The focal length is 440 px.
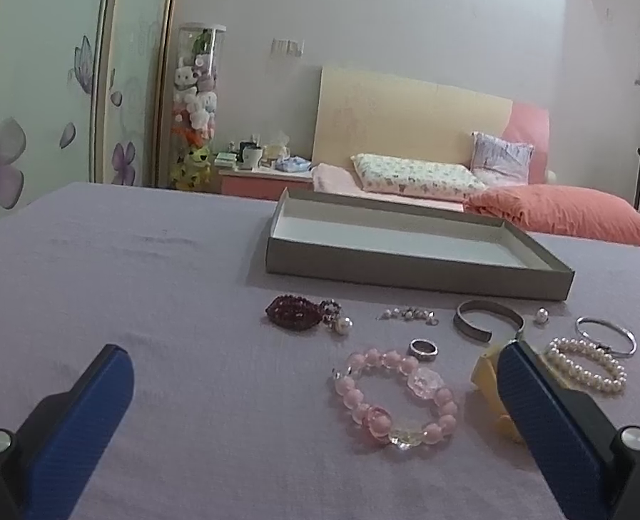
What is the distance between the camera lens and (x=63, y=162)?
1.268m

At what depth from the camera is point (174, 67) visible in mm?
2151

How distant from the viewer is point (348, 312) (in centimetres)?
36.8

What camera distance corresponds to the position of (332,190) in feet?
6.532

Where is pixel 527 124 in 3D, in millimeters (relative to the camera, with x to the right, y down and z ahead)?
(1315, -835, 2450)

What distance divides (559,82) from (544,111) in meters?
0.275

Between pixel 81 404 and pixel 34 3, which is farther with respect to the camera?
pixel 34 3

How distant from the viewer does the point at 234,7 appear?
6.973 feet

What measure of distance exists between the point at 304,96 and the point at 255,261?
6.990ft

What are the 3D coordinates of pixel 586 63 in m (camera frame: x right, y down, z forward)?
(1.849, -1.319, 2.391)

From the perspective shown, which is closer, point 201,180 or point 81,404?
point 81,404

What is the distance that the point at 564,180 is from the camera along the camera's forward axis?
2681 millimetres

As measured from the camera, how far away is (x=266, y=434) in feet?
0.741

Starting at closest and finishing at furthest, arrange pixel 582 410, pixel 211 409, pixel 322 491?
pixel 582 410, pixel 322 491, pixel 211 409

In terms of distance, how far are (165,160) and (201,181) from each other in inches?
12.28

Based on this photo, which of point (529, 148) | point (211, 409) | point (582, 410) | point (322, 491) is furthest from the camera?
point (529, 148)

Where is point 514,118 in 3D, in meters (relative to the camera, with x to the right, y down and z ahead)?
(1.217, -0.860, 2.433)

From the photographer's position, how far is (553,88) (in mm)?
2444

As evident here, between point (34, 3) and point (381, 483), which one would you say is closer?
point (381, 483)

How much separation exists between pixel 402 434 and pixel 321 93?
2305mm

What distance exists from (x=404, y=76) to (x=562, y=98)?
1.150 metres

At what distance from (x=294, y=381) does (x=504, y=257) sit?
1.271 feet

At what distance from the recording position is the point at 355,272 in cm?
41.7
